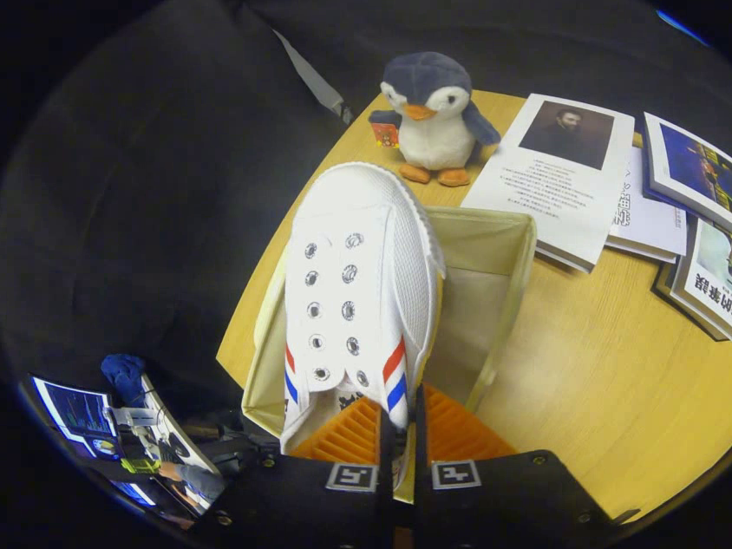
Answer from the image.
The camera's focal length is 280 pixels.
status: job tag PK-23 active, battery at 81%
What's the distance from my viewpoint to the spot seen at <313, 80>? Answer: Roughly 0.764 metres from the viewpoint.
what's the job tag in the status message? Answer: the job tag is PK-23.
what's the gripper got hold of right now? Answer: it's holding a white shoe with red and blue stripes.
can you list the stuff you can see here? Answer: there's a white shoe, a cream fabric bin, a plush penguin, several books, a wooden table, the gripper, and a screen off in the lower left.
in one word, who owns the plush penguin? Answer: unknown
